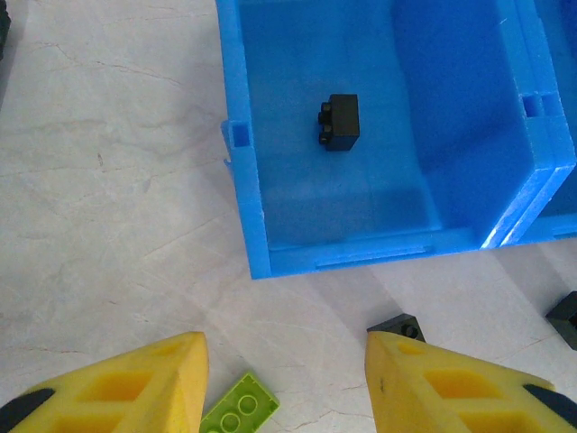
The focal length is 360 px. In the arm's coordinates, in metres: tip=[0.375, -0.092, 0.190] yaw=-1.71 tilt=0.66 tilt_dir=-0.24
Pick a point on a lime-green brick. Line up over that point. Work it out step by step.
Lime-green brick: at (249, 403)
Where the gripper would land: (268, 313)
Offset right in the image ≈ -0.014 m
Offset up in the image ≈ -0.059 m
Image right, in the arm's axes = (cos(yaw), sin(yaw)) = (cos(-1.71), sin(-1.71)) = (-0.139, -0.990)
Image up, in the arm's axes = (-sin(yaw), cos(yaw)) = (0.990, -0.139)
Move = offset right × image right + offset up × image up = -0.014 × (-0.139, -0.990) + (-0.059) × (0.990, -0.139) = (-0.056, 0.022) m
New position = tip + move = (0.375, -0.092) + (-0.056, 0.022) = (0.319, -0.070) m
Length of the move = √((-0.056)² + 0.022²) = 0.060 m
Lined up before moving (within 0.02 m)? 0.060 ≥ 0.02, so no
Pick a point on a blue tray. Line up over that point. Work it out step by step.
Blue tray: at (463, 152)
Where the gripper would land: (268, 313)
Offset right in the image ≈ 0.121 m
Offset up in the image ≈ 0.100 m
Image right, in the arm's axes = (cos(yaw), sin(yaw)) = (cos(-1.71), sin(-1.71)) = (-0.139, -0.990)
Image up, in the arm's axes = (-sin(yaw), cos(yaw)) = (0.990, -0.139)
Move = offset right × image right + offset up × image up = 0.121 × (-0.139, -0.990) + 0.100 × (0.990, -0.139) = (0.082, -0.134) m
New position = tip + move = (0.375, -0.092) + (0.082, -0.134) = (0.457, -0.226) m
Length of the move = √(0.082² + (-0.134)²) = 0.157 m
Lined up before moving (within 0.02 m)? 0.157 ≥ 0.02, so no
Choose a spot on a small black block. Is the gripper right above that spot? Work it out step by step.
Small black block: at (562, 316)
Where the gripper would land: (268, 313)
Offset right in the image ≈ 0.212 m
Offset up in the image ≈ -0.005 m
Image right, in the arm's axes = (cos(yaw), sin(yaw)) = (cos(-1.71), sin(-1.71)) = (-0.139, -0.990)
Image up, in the arm's axes = (-sin(yaw), cos(yaw)) = (0.990, -0.139)
Move = offset right × image right + offset up × image up = 0.212 × (-0.139, -0.990) + (-0.005) × (0.990, -0.139) = (-0.034, -0.209) m
New position = tip + move = (0.375, -0.092) + (-0.034, -0.209) = (0.341, -0.301) m
Length of the move = √((-0.034)² + (-0.209)²) = 0.212 m
Lined up (within 0.02 m)? 0.212 ≥ 0.02, so no
